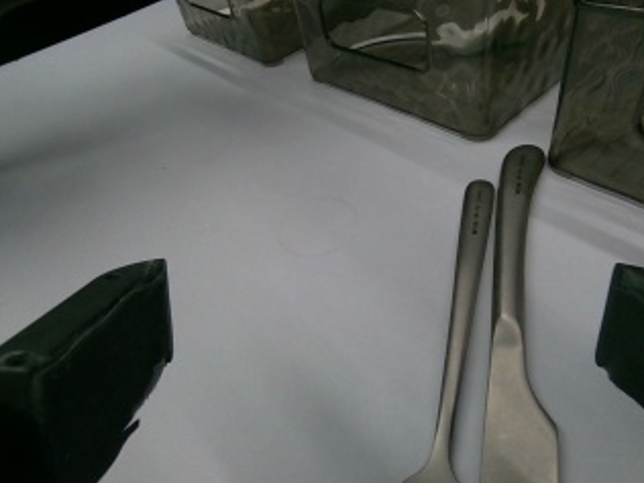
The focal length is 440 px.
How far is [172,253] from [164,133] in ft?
0.41

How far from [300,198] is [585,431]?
6.19 inches

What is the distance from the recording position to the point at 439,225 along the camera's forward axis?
0.20 metres

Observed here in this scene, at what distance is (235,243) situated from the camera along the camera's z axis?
21.8 centimetres

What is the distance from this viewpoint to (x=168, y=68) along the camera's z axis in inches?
15.35

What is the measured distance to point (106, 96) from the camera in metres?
0.38

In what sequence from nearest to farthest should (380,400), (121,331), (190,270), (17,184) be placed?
(121,331), (380,400), (190,270), (17,184)

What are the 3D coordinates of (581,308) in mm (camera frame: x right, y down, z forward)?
(94, 24, 156)

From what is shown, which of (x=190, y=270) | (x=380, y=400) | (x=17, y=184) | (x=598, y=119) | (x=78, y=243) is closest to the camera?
(x=380, y=400)

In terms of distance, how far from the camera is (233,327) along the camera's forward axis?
0.18 m

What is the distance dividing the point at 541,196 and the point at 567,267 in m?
0.04

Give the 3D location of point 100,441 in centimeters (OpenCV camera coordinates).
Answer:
(-3.2, 2.9, 6.5)

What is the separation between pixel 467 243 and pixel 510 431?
3.02 inches

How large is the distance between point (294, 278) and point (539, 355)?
0.10 m

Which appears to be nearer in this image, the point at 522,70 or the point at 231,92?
the point at 522,70

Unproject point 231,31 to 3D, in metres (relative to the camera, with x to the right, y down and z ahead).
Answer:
(-0.074, -0.171, 0.362)

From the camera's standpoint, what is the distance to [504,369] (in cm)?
14.6

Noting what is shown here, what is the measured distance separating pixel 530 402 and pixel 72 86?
44.0 centimetres

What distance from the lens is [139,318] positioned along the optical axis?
0.245ft

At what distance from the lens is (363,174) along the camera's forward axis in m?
0.23

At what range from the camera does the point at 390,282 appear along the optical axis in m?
0.18

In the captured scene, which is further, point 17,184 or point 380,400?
point 17,184
